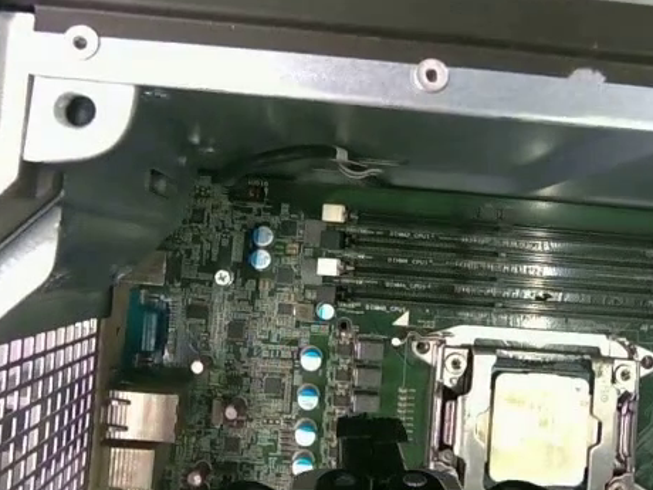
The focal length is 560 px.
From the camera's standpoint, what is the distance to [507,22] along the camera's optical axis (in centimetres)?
8.0

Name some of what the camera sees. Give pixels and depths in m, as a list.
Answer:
- cpu [542,423]: 0.223 m

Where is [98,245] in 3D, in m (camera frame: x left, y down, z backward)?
(0.050, 0.000, -0.125)

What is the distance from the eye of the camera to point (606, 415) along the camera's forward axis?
0.739ft

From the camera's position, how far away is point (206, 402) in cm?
22.9

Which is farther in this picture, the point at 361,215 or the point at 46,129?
the point at 361,215

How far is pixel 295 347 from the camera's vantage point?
0.230m

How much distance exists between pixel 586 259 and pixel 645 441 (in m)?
0.080

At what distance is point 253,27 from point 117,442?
0.168m

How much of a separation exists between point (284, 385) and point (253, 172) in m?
0.087

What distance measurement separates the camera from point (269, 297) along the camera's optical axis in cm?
23.0

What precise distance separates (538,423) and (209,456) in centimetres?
13.2

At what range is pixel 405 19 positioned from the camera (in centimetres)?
8.0

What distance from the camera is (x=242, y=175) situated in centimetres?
22.2

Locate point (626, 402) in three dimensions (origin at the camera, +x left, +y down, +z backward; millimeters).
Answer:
(-122, 64, -227)

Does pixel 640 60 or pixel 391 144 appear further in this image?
pixel 391 144

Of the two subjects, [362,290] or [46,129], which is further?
[362,290]

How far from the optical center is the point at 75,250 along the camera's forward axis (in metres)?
0.113
